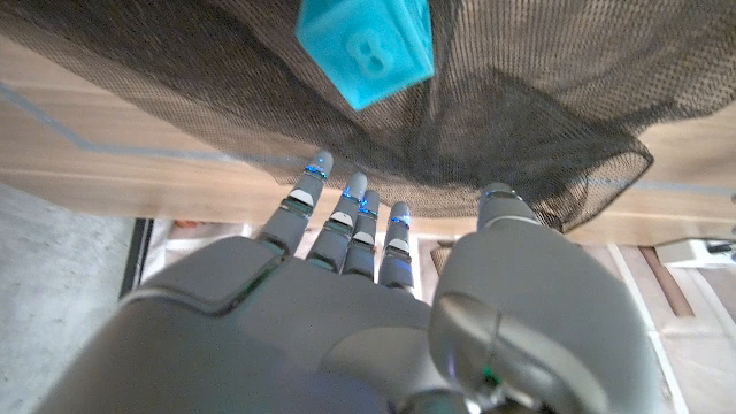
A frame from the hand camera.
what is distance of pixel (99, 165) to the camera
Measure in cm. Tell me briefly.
The range from the camera to pixel (99, 165) is 34 centimeters.
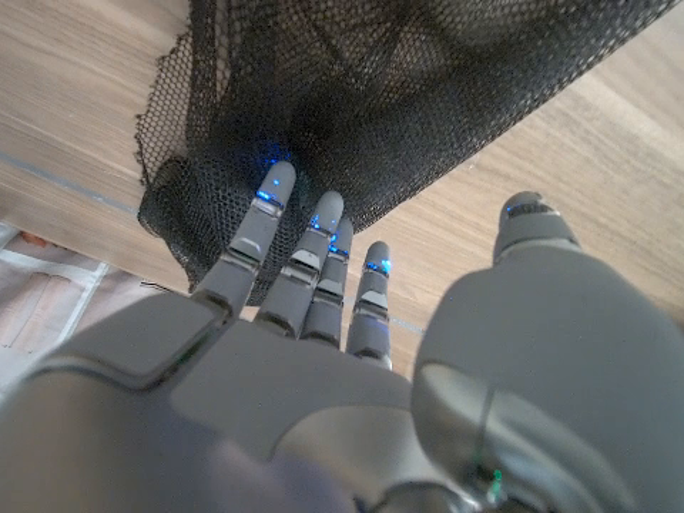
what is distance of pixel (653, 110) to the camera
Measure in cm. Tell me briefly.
The range from the camera to pixel (653, 110) is 18 centimeters.
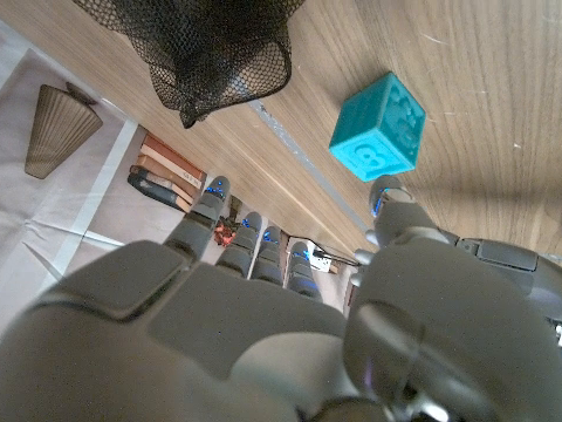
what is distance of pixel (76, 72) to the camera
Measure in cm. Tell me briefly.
The range from the camera to pixel (76, 72) is 38 centimeters.
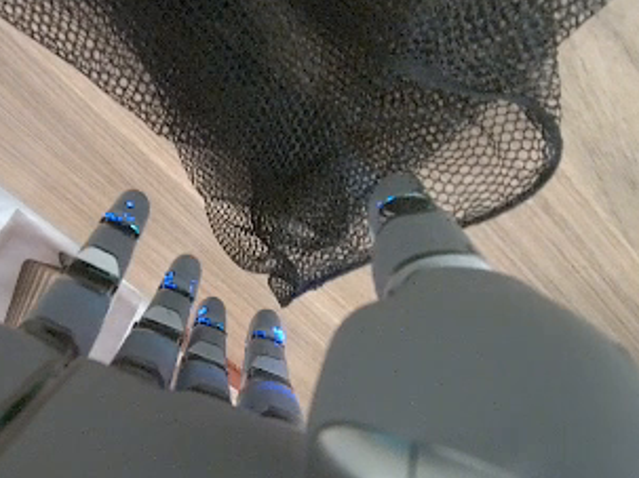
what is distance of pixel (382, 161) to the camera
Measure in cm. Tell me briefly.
The range from the camera to pixel (382, 161) is 21 centimeters.
